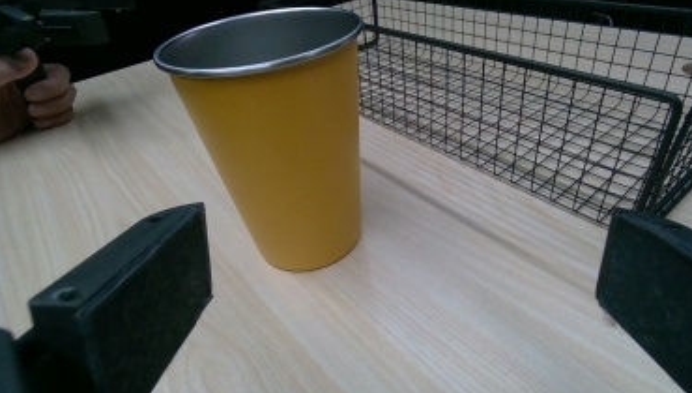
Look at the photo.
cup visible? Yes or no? yes
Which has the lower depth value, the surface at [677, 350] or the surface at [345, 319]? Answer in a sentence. Of the surface at [345, 319] and the surface at [677, 350], the one nearer the lens is the surface at [677, 350].
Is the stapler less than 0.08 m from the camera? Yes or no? There isn't a stapler in this view.
